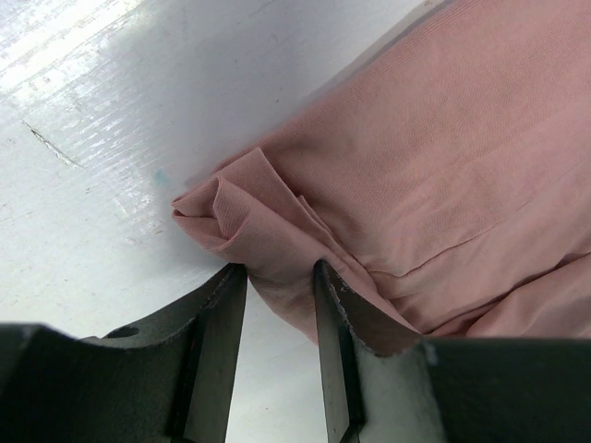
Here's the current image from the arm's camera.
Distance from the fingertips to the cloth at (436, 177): 7 cm.
